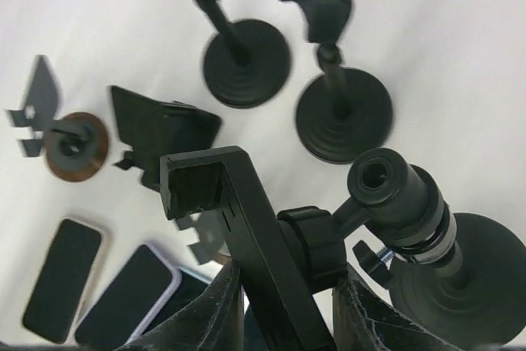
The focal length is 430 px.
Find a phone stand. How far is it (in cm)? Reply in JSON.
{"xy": [246, 56], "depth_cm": 50.8}
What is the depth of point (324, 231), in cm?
13.8
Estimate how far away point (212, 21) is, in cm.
43.1
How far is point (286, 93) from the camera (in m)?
0.520
